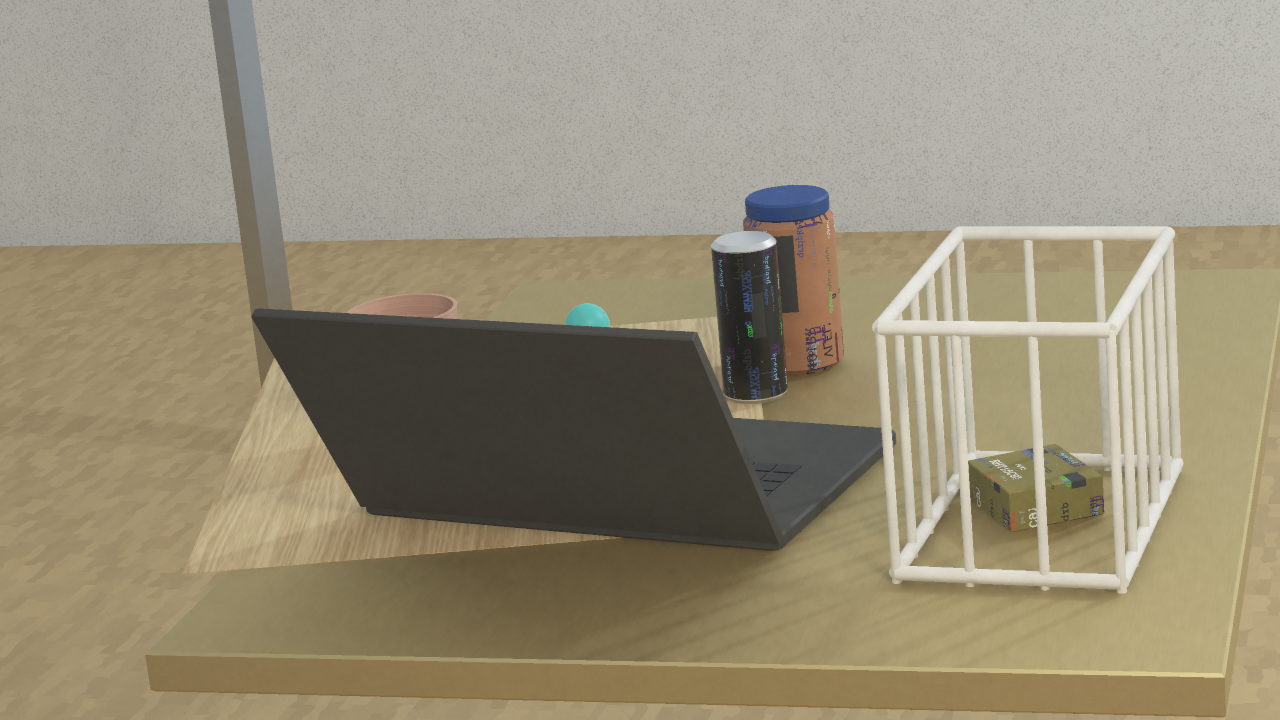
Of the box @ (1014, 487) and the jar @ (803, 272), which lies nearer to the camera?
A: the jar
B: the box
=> B
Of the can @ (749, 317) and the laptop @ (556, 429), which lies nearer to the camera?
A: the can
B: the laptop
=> B
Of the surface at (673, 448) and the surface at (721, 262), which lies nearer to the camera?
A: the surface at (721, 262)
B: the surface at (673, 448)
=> B
